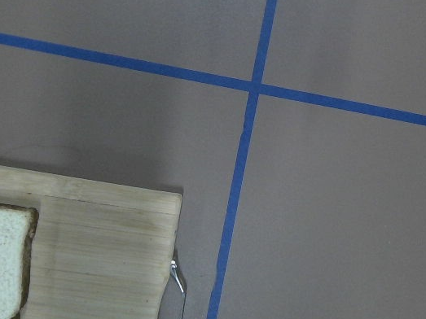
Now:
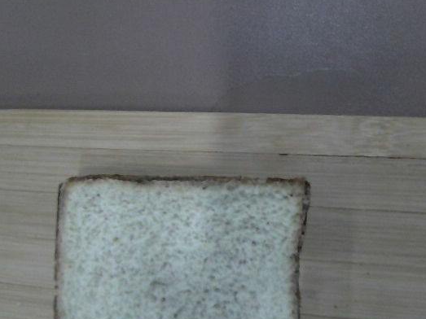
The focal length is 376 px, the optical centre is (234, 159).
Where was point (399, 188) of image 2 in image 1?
[80, 215]
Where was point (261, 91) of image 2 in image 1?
[28, 152]
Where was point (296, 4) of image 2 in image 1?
[52, 106]
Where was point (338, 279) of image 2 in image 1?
[48, 252]
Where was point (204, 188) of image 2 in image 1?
out of view
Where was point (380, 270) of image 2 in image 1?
[67, 250]
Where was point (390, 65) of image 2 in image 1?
[96, 148]
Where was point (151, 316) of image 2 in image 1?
out of view
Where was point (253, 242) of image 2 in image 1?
[4, 236]
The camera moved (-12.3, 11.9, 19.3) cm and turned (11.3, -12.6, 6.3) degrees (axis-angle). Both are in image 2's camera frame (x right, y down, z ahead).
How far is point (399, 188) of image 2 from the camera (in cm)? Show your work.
In image 1: (80, 215)
Lens distortion: small
Without the rotation = (80, 215) rotated by (-11.3, 12.6, -6.3) degrees = (175, 301)
Disparity in x = 175 - 399 = -224 px
Pixels from centre = 175 - 234 = -59 px
Depth = (focal length * move right - pixels from centre * move ahead) / disparity = (376 * (-12.3) - (-59) * 19.3) / (-224) = (-4624.8 - (-1138.7)) / (-224) = -3486.1 / (-224) = 15.6 cm
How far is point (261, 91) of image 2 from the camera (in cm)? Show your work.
In image 1: (28, 152)
Lens distortion: small
Without the rotation = (28, 152) rotated by (-11.3, 12.6, -6.3) degrees = (127, 241)
Disparity in y = 241 - 91 = 150 px
Pixels from centre = 241 - 159 = 82 px
Depth = (focal length * move down - pixels from centre * move ahead) / disparity = (376 * 11.9 - 82 * 19.3) / 150 = (4474.4 - 1582.6) / 150 = 2891.8 / 150 = 19.3 cm
